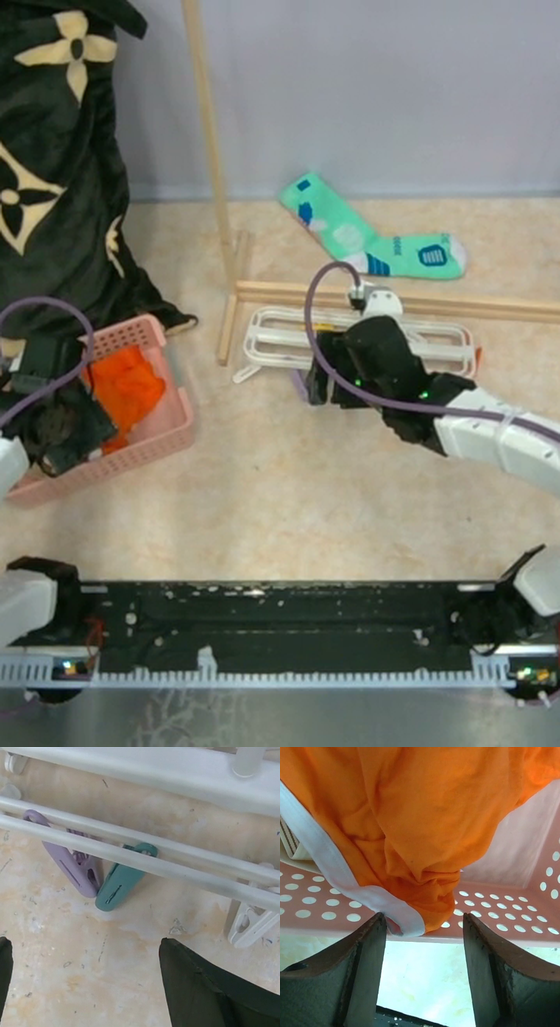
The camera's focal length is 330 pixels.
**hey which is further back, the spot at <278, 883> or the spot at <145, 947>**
The spot at <145, 947>.

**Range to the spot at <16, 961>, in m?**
Around 0.26m.

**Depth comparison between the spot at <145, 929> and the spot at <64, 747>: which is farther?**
The spot at <145, 929>.

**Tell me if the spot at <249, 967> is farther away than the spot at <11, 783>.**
No.

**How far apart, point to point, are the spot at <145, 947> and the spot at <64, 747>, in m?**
Around 0.14m.

